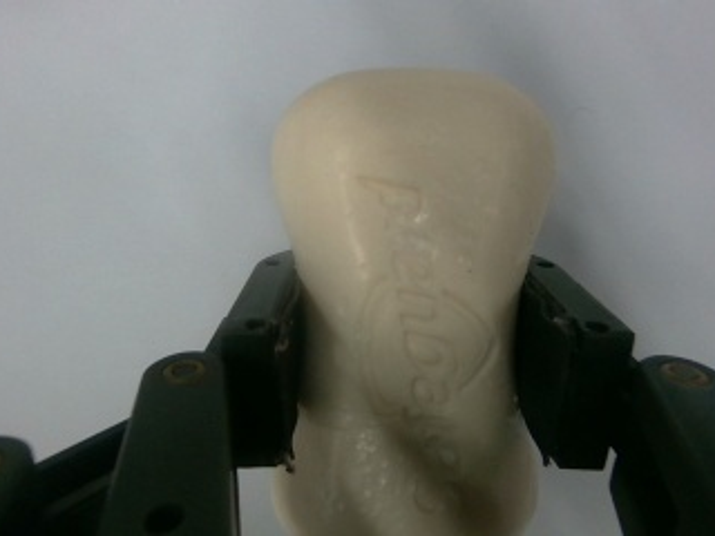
Operator: Could you tell me how far apart the cream oval soap bar near column 416, row 280 and the surface at column 436, row 436 really are, in meters? No need to be exact.
Robot: From the cream oval soap bar near column 416, row 280 to the surface at column 436, row 436 it is 0.02 m.
Operator: Camera-to-surface at column 284, row 499 range, in meters? No need to be exact.
Robot: The camera is separated from the surface at column 284, row 499 by 0.08 m.
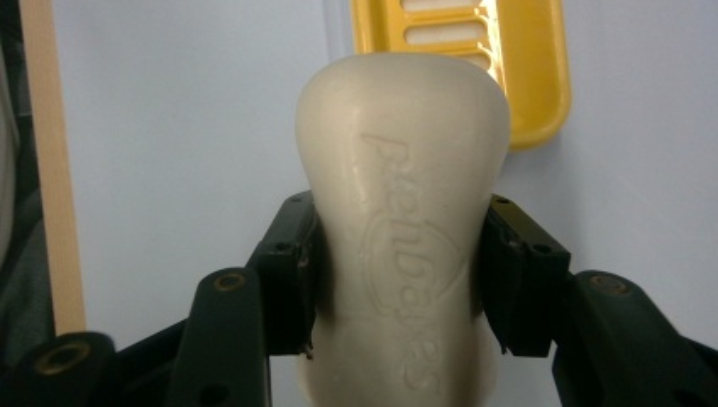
Operator: Could you tell me how far apart the cream soap bar near column 407, row 246 and the surface at column 464, row 155 really are, in meters? No need to be exact.
Robot: From the cream soap bar near column 407, row 246 to the surface at column 464, row 155 it is 0.02 m.
Operator: Camera-to-cream soap bar near column 407, row 246 range, in meters? No need to be exact.
Robot: The camera is separated from the cream soap bar near column 407, row 246 by 0.07 m.
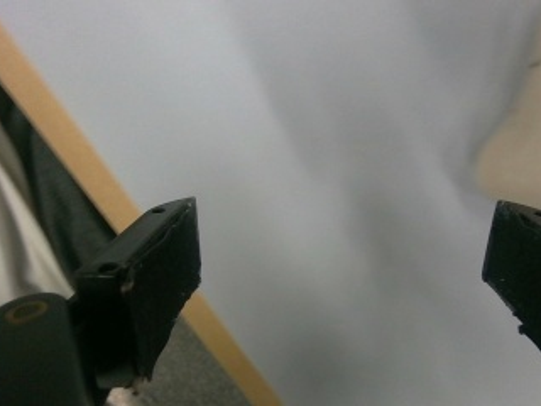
Operator: Could you tell me how far apart the surface at column 237, row 361 and the surface at column 127, row 376 really are, in meters? No need to be exact.
Robot: From the surface at column 237, row 361 to the surface at column 127, row 376 it is 0.18 m.
Operator: Camera-to-surface at column 530, row 85 range, in meters? No need to be exact.
Robot: The camera is separated from the surface at column 530, row 85 by 0.14 m.
